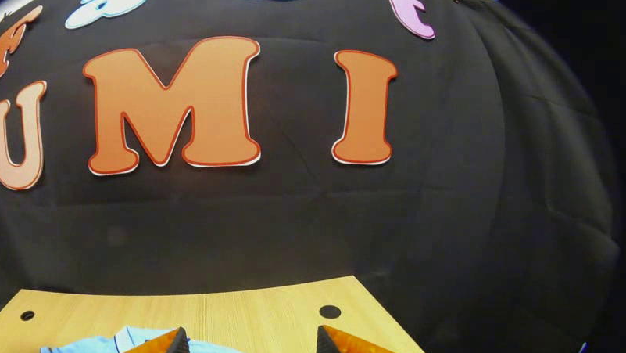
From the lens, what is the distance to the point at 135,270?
0.443 metres

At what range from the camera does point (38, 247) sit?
0.313 meters

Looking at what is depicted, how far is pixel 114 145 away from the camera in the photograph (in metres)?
0.377

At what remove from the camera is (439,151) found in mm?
677

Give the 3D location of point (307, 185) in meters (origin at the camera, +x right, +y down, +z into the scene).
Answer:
(-0.012, 0.023, 0.550)

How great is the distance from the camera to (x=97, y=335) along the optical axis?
0.270 m

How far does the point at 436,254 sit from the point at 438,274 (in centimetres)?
8.7

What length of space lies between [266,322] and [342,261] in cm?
27.6

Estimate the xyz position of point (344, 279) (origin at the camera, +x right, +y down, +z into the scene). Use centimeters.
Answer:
(10.1, 31.9, 65.0)

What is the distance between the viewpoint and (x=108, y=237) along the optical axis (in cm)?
40.3

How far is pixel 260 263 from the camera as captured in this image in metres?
0.557

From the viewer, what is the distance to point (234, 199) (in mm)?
498

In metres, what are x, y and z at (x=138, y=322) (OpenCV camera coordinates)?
(-0.369, 0.357, 0.358)

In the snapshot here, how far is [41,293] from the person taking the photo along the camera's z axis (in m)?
0.311

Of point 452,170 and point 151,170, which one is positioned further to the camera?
point 452,170

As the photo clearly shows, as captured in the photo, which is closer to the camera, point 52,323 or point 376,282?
point 52,323

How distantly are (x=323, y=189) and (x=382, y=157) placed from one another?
0.180 m

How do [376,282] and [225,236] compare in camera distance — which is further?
[376,282]

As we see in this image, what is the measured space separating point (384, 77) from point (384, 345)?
0.676 metres

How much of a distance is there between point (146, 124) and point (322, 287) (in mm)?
608

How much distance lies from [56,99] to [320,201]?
666 mm
